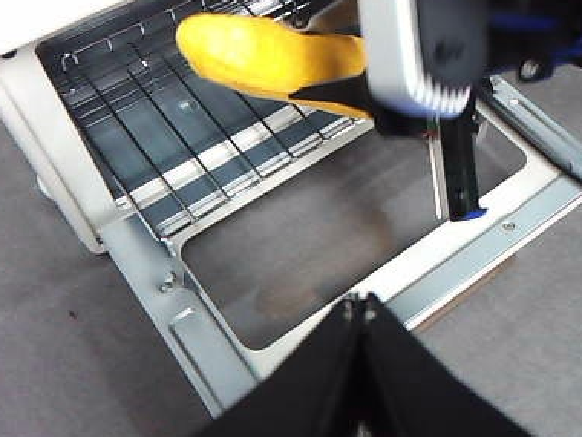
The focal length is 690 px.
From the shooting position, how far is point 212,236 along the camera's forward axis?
48.0 centimetres

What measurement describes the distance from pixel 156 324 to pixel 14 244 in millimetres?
139

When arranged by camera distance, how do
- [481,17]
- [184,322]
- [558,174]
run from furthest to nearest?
[558,174] > [184,322] > [481,17]

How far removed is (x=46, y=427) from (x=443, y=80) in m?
0.33

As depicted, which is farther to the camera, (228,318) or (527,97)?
(527,97)

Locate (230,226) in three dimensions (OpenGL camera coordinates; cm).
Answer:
(-4.1, -0.5, -48.3)

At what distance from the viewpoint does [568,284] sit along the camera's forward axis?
44.1 cm

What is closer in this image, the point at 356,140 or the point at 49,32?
the point at 49,32

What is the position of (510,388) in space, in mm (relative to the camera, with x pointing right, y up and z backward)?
(131, -101, -411)

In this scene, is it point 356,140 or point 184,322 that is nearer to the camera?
point 184,322

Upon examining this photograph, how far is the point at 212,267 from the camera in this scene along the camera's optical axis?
46.8cm

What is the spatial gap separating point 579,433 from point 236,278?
0.23 m

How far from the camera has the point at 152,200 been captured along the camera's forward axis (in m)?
0.45

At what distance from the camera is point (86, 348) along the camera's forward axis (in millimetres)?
446

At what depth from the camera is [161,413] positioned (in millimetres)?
424

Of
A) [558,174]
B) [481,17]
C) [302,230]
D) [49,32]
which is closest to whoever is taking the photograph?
[481,17]

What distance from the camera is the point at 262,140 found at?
18.59 inches

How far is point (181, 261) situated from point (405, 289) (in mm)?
135

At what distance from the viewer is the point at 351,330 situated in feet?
0.37

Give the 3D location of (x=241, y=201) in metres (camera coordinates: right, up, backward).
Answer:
(-0.033, 0.012, -0.476)

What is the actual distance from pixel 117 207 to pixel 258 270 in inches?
3.83

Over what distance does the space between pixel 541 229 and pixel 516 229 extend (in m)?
0.02

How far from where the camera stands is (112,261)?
47.5cm
